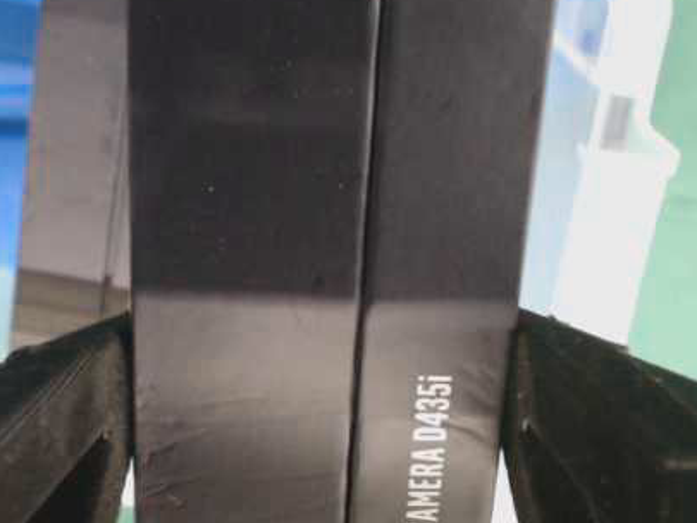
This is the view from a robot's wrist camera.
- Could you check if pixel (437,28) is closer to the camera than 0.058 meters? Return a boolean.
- False
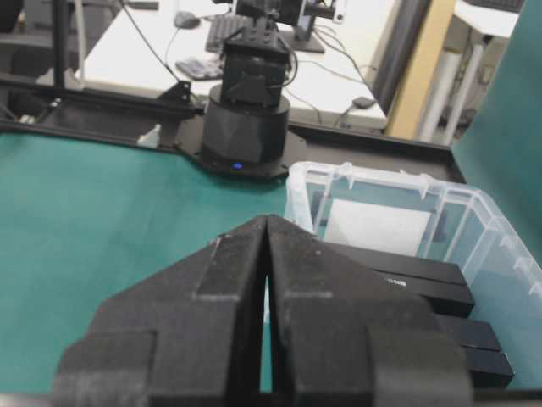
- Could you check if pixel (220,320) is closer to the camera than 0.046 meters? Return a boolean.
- False
